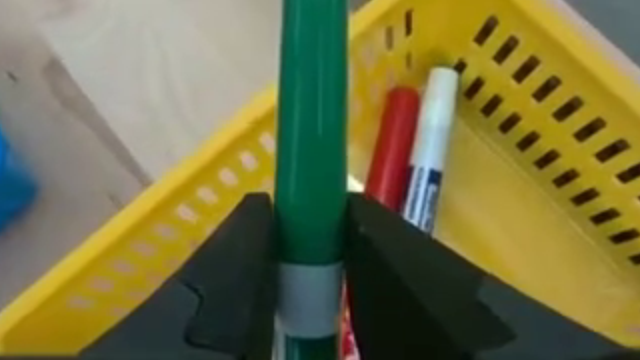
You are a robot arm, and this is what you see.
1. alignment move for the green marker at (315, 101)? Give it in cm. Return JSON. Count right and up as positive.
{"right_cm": 0.0, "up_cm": 2.1}
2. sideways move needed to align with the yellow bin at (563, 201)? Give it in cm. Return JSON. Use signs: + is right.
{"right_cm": 8.1}
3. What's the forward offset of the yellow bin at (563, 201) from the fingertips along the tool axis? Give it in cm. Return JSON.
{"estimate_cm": 6.8}
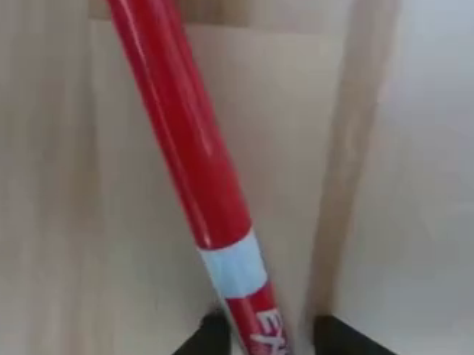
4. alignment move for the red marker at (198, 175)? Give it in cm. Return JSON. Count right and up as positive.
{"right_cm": -1.5, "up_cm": 4.0}
